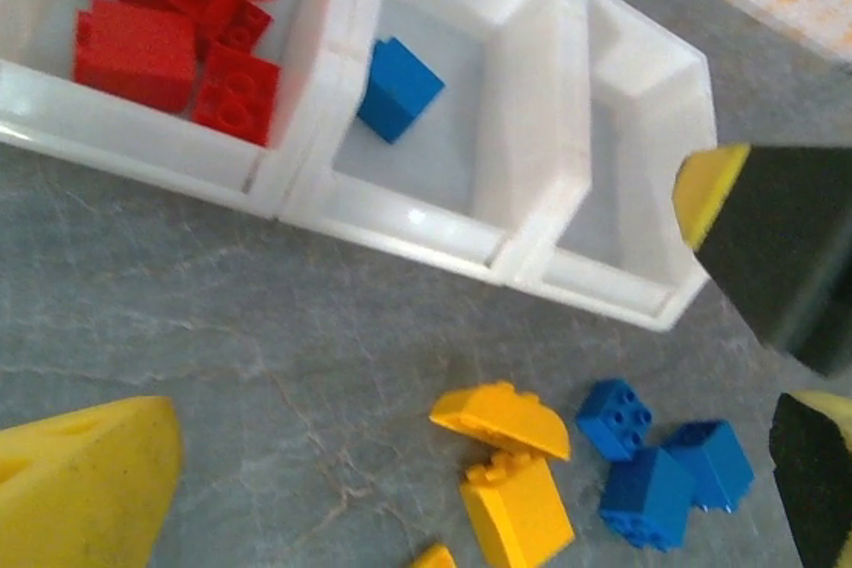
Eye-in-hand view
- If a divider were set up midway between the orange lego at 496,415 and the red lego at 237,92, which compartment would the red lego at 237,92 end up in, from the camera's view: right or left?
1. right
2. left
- 2
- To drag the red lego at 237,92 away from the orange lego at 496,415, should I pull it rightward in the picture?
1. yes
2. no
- 2
